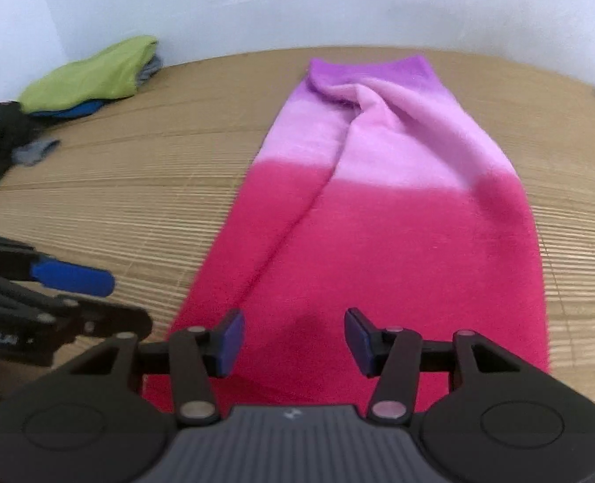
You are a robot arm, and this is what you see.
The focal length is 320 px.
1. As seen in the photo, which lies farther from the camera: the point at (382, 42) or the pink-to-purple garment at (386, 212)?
Depth comparison of the point at (382, 42) and the pink-to-purple garment at (386, 212): the farther is the point at (382, 42).
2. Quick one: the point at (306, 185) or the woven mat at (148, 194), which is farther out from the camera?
Between the point at (306, 185) and the woven mat at (148, 194), the one that lies farther from the camera is the woven mat at (148, 194).
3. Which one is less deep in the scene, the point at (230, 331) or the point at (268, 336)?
In the depth comparison of the point at (230, 331) and the point at (268, 336), the closer one is the point at (230, 331).
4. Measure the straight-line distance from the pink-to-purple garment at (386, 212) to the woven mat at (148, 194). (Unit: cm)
Measured in 3D, the distance from the pink-to-purple garment at (386, 212) to the woven mat at (148, 194) is 26.2 cm.
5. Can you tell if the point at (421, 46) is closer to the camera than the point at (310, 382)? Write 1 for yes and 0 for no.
0
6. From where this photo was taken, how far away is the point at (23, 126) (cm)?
The estimated depth of the point at (23, 126) from the camera is 57.3 cm.
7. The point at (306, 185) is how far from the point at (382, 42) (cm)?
The direct distance between the point at (382, 42) and the point at (306, 185) works out to 57.6 cm.
